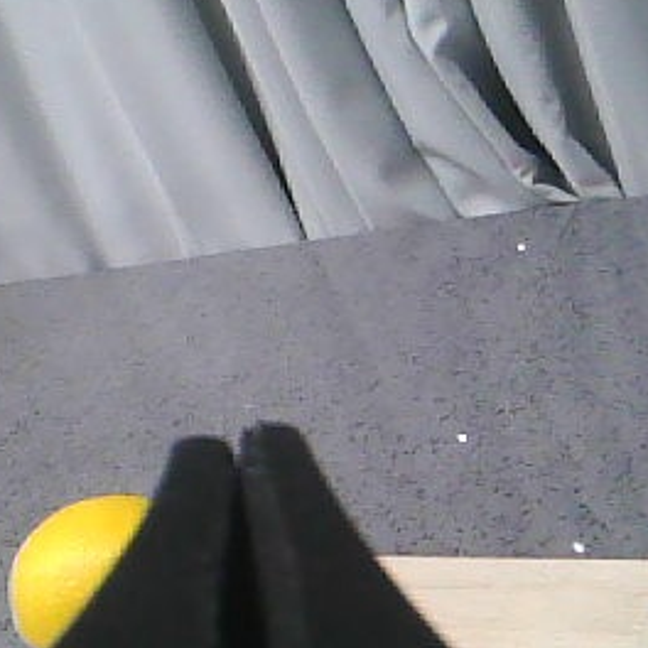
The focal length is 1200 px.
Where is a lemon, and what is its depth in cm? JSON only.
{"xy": [74, 548], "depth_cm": 48.9}
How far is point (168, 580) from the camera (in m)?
0.085
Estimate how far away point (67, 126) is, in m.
0.926
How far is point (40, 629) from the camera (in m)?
0.487
